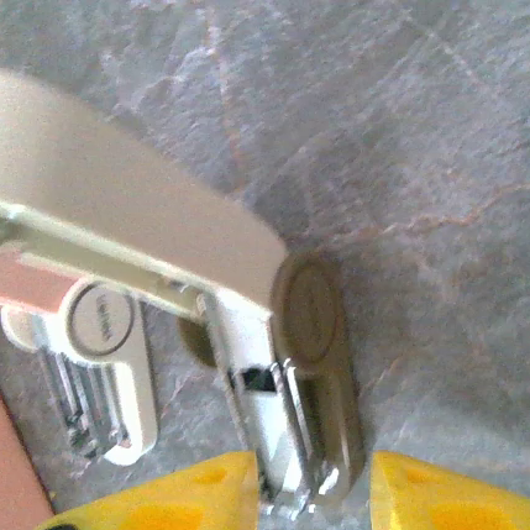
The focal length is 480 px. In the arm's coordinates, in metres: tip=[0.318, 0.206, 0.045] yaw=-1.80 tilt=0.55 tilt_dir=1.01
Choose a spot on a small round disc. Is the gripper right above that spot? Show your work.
Small round disc: at (99, 319)
Where the gripper would land: (361, 423)
Gap right in the picture ≈ -0.072 m
Gap up in the picture ≈ 0.017 m
Picture right, in the arm's axes = (cos(yaw), sin(yaw)) = (cos(-1.80), sin(-1.80)) = (-0.227, -0.974)
Picture up, in the arm's axes = (-sin(yaw), cos(yaw)) = (0.974, -0.227)
Move = gap right × picture right + gap up × picture up = -0.072 × (-0.227, -0.974) + 0.017 × (0.974, -0.227) = (0.033, 0.066) m
New position = tip + move = (0.318, 0.206) + (0.033, 0.066) = (0.351, 0.272) m
Distance to move = √(0.033² + 0.066²) = 0.074 m
Lined up (within 0.02 m)? 0.074 ≥ 0.02, so no
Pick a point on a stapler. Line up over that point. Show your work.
Stapler: at (307, 408)
Where the gripper would land: (361, 423)
Gap right in the picture ≈ -0.010 m
Gap up in the picture ≈ 0.006 m
Picture right, in the arm's axes = (cos(yaw), sin(yaw)) = (cos(-1.80), sin(-1.80)) = (-0.227, -0.974)
Picture up, in the arm's axes = (-sin(yaw), cos(yaw)) = (0.974, -0.227)
Move = gap right × picture right + gap up × picture up = -0.010 × (-0.227, -0.974) + 0.006 × (0.974, -0.227) = (0.008, 0.008) m
New position = tip + move = (0.318, 0.206) + (0.008, 0.008) = (0.326, 0.214) m
Distance to move = √(0.008² + 0.008²) = 0.011 m
Lined up already (within 0.02 m)? 0.011 < 0.02, so yes
